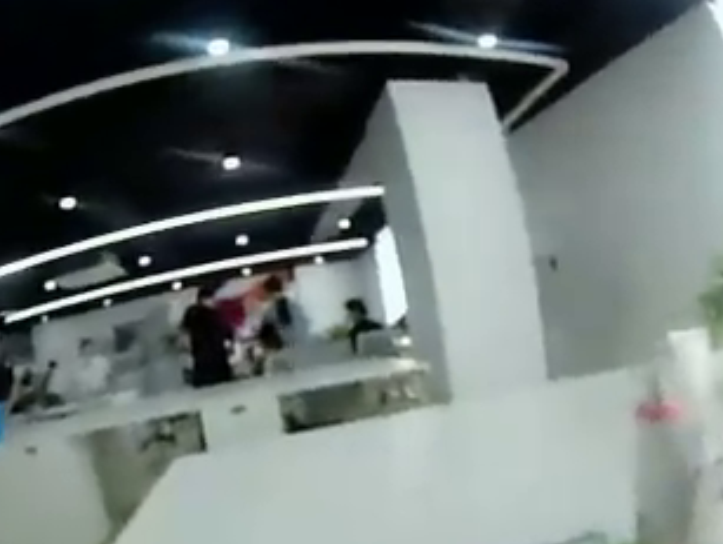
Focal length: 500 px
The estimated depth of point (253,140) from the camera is 13 feet.
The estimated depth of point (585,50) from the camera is 9 feet.
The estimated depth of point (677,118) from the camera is 8 feet.
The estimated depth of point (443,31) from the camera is 9 feet.
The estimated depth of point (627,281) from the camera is 10 feet.
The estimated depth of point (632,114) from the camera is 9 feet.
